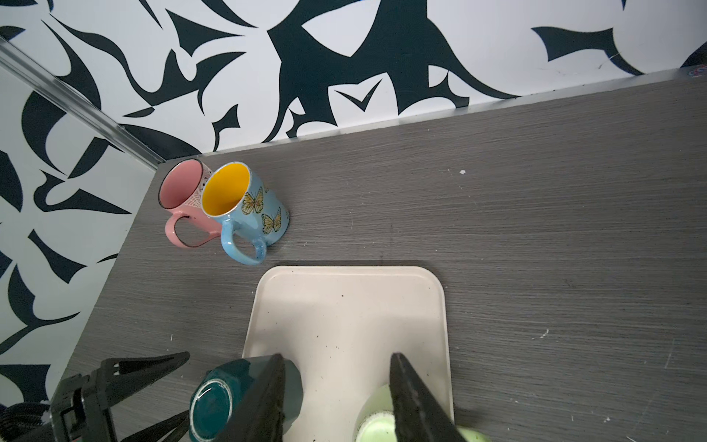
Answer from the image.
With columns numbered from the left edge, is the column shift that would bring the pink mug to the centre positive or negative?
Positive
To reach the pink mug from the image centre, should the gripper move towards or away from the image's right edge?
Away from
